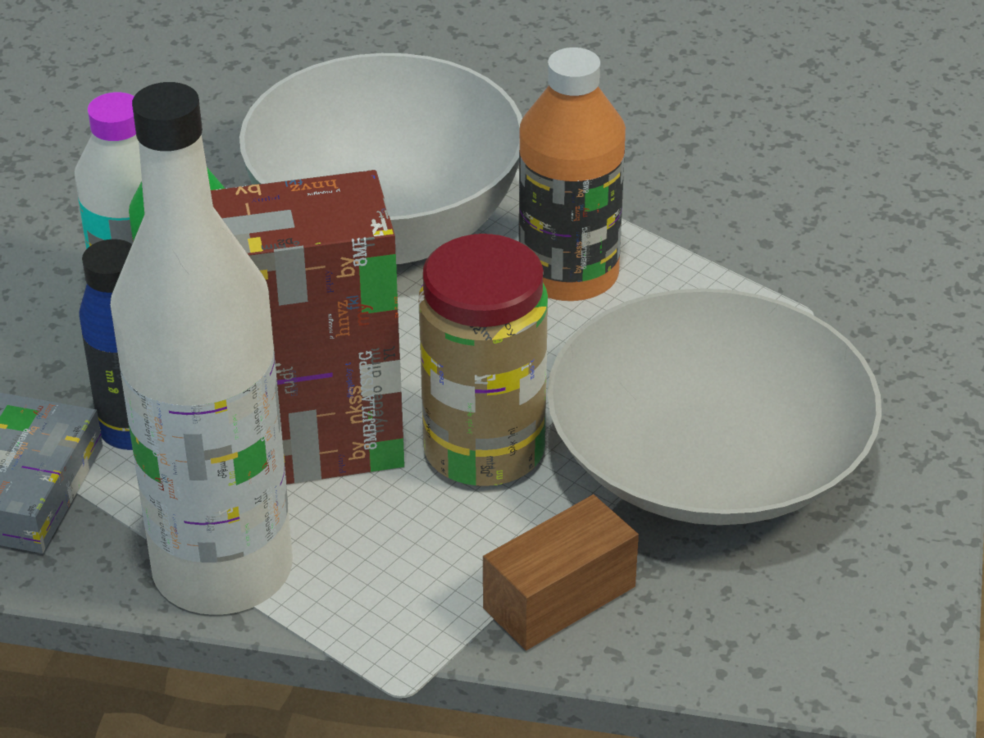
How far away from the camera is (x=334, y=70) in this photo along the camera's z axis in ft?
4.681

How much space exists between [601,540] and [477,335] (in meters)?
0.125

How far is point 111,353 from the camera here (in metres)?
1.210

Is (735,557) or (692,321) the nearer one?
(735,557)

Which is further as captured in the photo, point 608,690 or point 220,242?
point 608,690

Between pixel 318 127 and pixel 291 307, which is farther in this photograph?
pixel 318 127

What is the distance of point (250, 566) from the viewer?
114.9 centimetres

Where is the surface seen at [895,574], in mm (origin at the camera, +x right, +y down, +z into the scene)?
(216, 110, 1187)

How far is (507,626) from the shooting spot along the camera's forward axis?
115.2cm

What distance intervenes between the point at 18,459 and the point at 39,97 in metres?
0.394

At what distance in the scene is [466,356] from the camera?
1.165 metres

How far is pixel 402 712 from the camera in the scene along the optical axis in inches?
91.35

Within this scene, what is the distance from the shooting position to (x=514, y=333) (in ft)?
3.803

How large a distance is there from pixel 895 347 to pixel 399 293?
0.992 ft

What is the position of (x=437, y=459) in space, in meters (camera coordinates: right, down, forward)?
(-0.030, 0.050, 1.230)

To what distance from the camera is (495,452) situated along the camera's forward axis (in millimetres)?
1211

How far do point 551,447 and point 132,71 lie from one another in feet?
1.563
